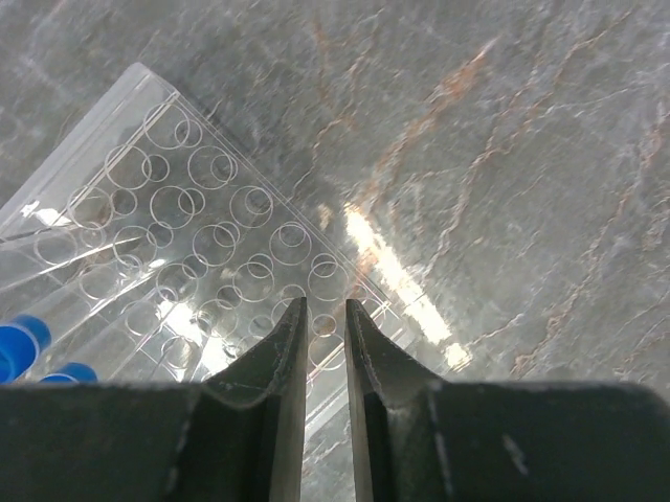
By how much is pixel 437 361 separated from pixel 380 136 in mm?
106

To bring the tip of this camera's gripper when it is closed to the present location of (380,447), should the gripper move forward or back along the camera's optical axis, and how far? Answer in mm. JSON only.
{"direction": "back", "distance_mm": 97}

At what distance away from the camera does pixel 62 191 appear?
0.542ft

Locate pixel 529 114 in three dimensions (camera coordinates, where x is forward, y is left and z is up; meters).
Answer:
(0.174, -0.084, 0.059)

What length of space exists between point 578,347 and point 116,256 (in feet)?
0.710

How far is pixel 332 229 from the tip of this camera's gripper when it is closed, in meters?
0.041

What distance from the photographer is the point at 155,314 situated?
0.176m

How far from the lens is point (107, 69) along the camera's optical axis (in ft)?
0.521

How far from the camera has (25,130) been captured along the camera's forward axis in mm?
160

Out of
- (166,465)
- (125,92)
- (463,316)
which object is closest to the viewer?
(166,465)

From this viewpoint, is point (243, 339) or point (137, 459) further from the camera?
point (243, 339)

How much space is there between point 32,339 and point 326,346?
0.113 metres

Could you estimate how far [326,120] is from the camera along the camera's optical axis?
0.553 feet

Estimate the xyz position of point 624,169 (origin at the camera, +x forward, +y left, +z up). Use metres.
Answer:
(0.182, -0.131, 0.037)

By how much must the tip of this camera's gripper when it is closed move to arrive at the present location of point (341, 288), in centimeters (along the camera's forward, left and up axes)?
(3.2, -0.6, 0.5)

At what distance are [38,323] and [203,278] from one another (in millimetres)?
63

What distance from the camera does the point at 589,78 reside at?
6.84 inches

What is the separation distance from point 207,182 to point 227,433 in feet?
0.460

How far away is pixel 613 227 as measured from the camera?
18.7 centimetres

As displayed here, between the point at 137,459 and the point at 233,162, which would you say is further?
the point at 233,162

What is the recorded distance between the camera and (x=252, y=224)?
0.569 feet

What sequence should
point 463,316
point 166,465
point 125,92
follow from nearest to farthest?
point 166,465 → point 125,92 → point 463,316

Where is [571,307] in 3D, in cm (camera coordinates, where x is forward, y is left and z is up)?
(19.2, -11.3, -2.7)

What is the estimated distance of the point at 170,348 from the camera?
7.05 inches

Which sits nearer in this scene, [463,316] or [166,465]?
[166,465]

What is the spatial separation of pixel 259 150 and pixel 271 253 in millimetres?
44

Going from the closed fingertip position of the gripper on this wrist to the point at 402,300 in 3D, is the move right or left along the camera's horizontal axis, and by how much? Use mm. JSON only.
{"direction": "right", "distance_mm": 33}
